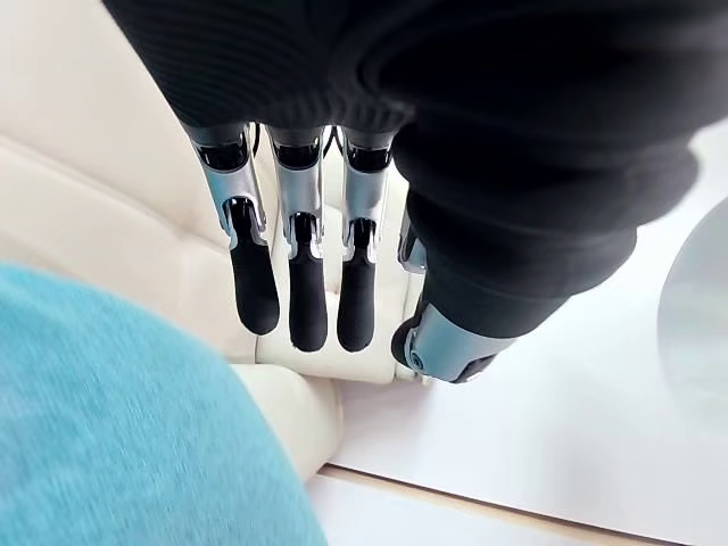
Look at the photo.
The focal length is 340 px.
Which is closer to where the photo was taken from, the surface at (621, 232) or the surface at (52, 299)?
Answer: The surface at (621, 232).
Next, the distance between the surface at (52, 299) and the surface at (621, 232).
Answer: Approx. 14.5 centimetres.
the camera and the surface at (243, 218) less than 7 centimetres apart?
Answer: No.
